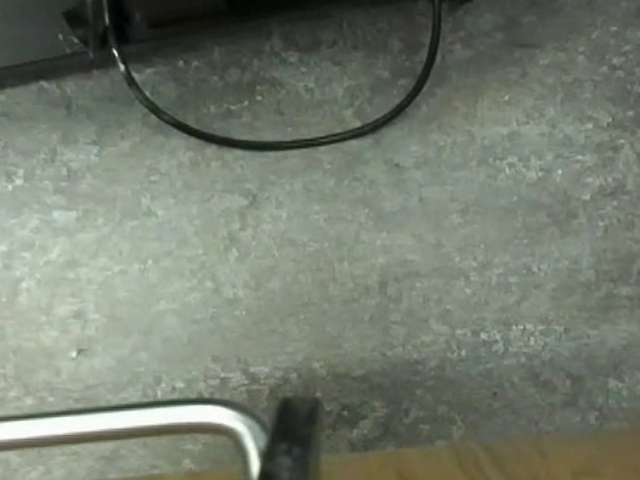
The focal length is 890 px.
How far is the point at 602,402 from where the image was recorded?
3.063ft

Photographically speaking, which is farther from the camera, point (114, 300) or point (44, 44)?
point (114, 300)

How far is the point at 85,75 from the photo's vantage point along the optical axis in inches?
38.89

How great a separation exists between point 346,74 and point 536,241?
270mm

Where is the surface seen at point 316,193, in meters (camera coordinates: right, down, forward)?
(-0.003, -0.049, 0.968)

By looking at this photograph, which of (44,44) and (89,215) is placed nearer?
(44,44)

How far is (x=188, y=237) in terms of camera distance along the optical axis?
979 mm

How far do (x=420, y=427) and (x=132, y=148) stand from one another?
43.2 centimetres

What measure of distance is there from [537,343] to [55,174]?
1.805ft

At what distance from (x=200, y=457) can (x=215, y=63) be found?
426 mm

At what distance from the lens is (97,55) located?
916mm

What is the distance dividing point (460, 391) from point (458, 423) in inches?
1.37

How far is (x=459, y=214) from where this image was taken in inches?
37.58

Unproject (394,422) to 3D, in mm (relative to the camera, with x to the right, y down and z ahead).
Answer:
(81, 199, 954)

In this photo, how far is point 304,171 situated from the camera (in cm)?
97.0

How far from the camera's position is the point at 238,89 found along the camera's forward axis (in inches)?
38.43

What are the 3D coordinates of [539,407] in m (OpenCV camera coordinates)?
(0.238, 0.182, 0.940)

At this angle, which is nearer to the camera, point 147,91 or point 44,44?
point 44,44

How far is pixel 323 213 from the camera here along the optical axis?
96.7 centimetres

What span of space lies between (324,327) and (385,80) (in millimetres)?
272

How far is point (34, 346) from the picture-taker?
0.986 meters
